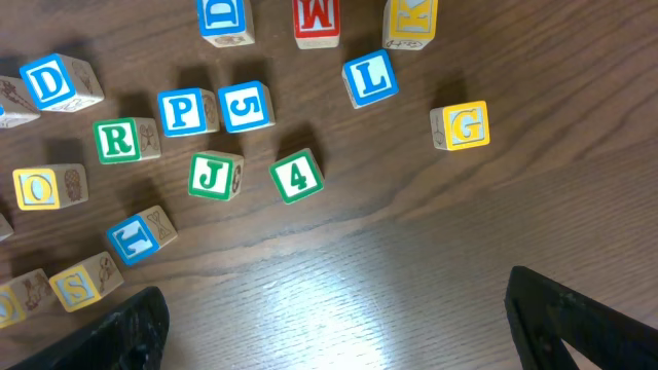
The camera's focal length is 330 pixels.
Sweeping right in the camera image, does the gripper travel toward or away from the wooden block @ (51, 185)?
away from
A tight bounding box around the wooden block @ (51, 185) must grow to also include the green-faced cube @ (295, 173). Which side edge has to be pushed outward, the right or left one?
right
